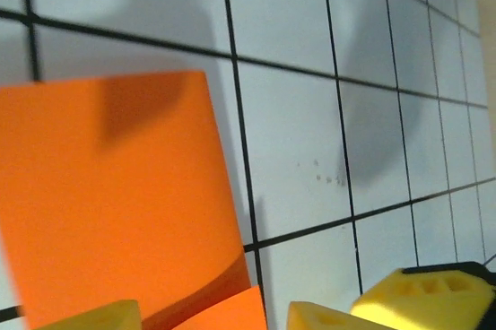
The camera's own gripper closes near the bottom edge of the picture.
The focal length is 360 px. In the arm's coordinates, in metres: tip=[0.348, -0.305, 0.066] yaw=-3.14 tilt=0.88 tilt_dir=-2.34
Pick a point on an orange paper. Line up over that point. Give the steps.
Orange paper: at (104, 171)
Spot straight below the gripper: (118, 292)
Error right in the image ≈ -0.008 m
Error up in the image ≈ 0.045 m
Image right, in the arm's axes = (cos(yaw), sin(yaw)) = (cos(-3.14), sin(-3.14)) = (-1.000, -0.002)
Image up, in the arm's axes = (-sin(yaw), cos(yaw)) = (0.002, -1.000)
Move = error right × image right + error up × image up = -0.008 × (-1.000, -0.002) + 0.045 × (0.002, -1.000) = (0.008, -0.045) m
New position = tip + move = (0.348, -0.305) + (0.008, -0.045) = (0.356, -0.350) m
Length of the move = √(0.008² + (-0.045)²) = 0.046 m
Lined up already (within 0.02 m)? 0.046 ≥ 0.02, so no
